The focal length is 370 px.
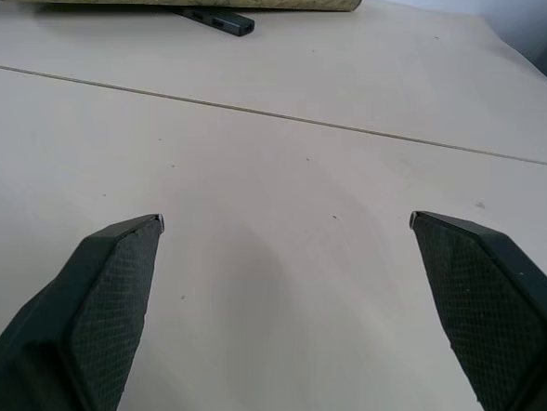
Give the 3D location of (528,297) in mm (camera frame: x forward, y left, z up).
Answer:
(60, -43, -15)

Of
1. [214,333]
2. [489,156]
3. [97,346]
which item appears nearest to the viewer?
[97,346]

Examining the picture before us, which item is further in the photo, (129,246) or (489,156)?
(489,156)

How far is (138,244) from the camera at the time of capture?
8.5cm

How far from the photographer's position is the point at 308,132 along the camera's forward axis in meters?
0.236

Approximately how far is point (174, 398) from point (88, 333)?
0.058m

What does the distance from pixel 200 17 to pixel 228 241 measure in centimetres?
26.4

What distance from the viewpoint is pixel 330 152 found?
0.223 m

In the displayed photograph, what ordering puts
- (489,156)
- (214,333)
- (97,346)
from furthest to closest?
1. (489,156)
2. (214,333)
3. (97,346)

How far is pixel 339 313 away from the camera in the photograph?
0.457 feet

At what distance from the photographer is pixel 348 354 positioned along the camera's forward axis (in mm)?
128

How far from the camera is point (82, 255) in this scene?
0.226 feet

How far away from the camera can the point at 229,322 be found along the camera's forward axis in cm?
13.0

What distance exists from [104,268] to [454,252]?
0.072 metres

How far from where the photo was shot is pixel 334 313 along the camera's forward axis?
139mm

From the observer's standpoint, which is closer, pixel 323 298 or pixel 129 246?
pixel 129 246

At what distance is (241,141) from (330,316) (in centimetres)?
11.9

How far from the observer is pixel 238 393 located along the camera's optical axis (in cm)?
11.3

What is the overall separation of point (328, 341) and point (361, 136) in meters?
0.152

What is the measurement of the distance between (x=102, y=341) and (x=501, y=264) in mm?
74

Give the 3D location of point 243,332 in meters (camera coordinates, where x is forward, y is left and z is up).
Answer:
(0.129, 0.010, -0.045)

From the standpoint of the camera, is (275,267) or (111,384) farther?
(275,267)

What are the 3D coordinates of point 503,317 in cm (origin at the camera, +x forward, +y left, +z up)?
(6.5, -4.1, -2.0)
